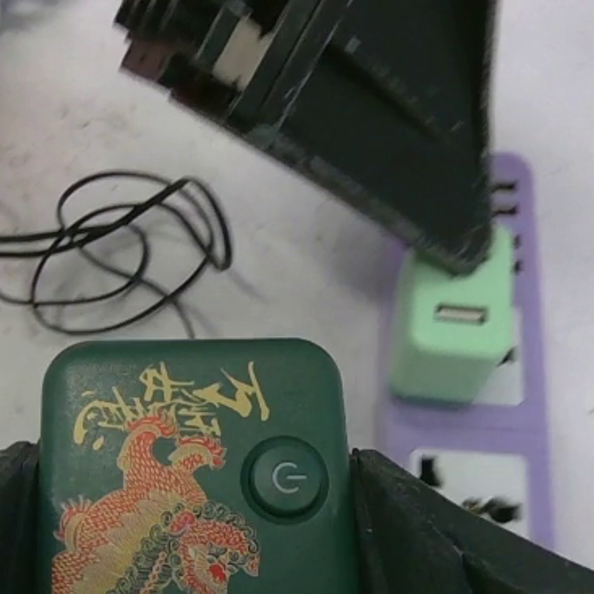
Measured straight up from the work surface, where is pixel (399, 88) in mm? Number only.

128

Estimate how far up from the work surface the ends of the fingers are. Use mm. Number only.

98

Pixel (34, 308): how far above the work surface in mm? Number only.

0

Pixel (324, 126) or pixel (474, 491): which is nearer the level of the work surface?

pixel (474, 491)

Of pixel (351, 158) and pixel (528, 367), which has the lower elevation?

pixel (528, 367)

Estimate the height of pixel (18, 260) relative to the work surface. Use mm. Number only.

0

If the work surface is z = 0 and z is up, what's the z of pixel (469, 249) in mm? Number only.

85

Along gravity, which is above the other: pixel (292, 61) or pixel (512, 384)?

pixel (292, 61)

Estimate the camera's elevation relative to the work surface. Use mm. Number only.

243

